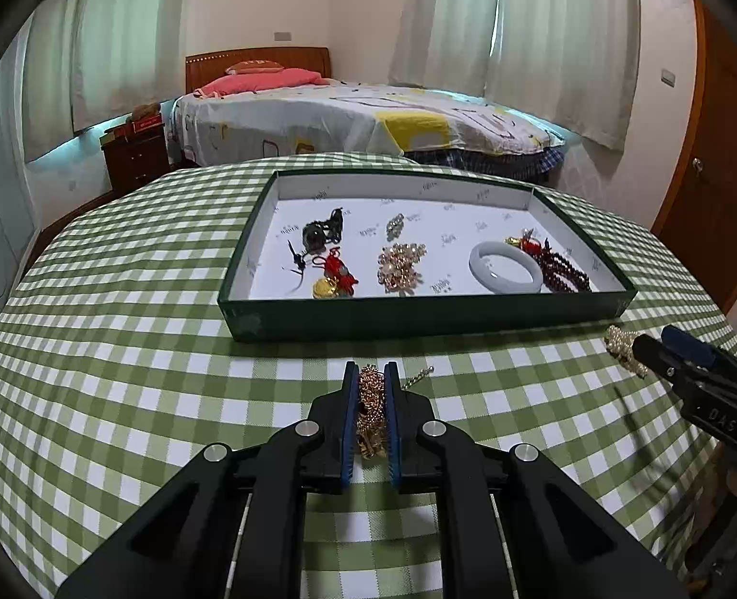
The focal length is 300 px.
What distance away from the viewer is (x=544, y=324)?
19.3cm

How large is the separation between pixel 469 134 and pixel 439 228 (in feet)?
1.881

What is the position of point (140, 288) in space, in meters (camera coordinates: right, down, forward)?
(-0.192, -0.009, 0.194)

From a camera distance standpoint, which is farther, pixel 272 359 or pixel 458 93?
pixel 458 93

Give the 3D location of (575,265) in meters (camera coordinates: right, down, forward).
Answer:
(0.226, -0.037, 0.264)

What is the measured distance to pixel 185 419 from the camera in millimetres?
127

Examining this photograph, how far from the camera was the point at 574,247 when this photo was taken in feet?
0.886

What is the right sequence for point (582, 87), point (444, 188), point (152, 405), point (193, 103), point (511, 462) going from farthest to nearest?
point (193, 103), point (582, 87), point (444, 188), point (152, 405), point (511, 462)

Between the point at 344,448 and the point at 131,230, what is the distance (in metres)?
0.361

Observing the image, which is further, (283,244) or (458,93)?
(458,93)

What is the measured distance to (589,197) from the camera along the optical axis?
1.293m

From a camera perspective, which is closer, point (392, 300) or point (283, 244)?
point (392, 300)

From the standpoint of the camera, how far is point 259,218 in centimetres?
23.4

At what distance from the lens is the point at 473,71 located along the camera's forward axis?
4.360 ft

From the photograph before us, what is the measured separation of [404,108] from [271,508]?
752 mm

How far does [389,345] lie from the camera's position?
0.176 m

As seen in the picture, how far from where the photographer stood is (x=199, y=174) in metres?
0.379

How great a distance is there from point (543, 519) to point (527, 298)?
14.7cm

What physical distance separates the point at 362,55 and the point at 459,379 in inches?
107.98

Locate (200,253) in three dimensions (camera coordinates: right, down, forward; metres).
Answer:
(-0.152, -0.041, 0.235)

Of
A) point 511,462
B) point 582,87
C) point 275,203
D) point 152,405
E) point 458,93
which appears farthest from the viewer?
point 458,93

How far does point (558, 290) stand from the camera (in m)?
0.222

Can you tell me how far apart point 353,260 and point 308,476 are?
18.7 cm
